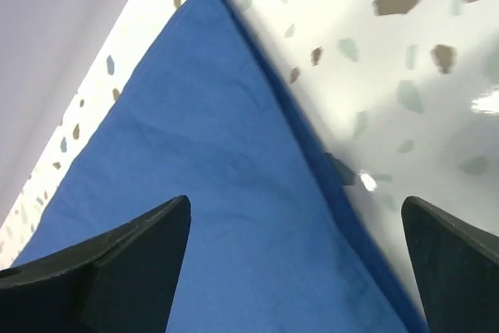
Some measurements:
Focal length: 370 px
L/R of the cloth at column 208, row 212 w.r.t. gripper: left
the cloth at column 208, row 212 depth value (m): 0.244
